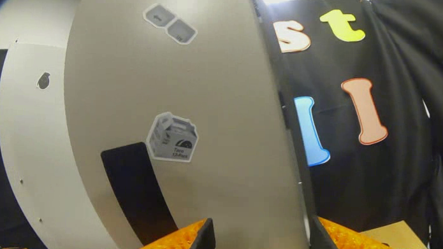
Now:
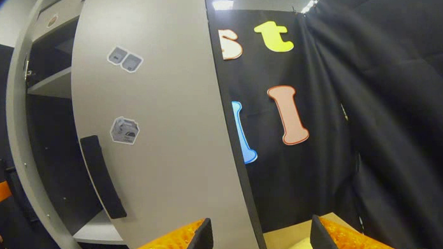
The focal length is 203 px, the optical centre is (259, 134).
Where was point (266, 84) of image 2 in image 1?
[339, 77]
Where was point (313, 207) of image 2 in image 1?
[384, 213]
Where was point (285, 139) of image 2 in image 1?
[362, 138]
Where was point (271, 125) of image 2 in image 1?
[347, 122]
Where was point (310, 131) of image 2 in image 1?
[389, 129]
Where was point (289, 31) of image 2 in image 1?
[358, 19]
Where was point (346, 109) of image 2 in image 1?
[427, 105]
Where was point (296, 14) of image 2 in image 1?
[361, 2]
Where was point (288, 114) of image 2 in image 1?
[365, 110]
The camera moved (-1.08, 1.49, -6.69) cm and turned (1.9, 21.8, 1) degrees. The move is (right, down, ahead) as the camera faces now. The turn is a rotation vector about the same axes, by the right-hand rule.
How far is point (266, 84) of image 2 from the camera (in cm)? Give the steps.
In image 1: (339, 77)
Lens distortion: too large to triangulate
Depth by eye ≈ 92.0 cm
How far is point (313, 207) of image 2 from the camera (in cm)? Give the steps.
In image 1: (384, 213)
Lens distortion: too large to triangulate
Depth by eye ≈ 95.9 cm
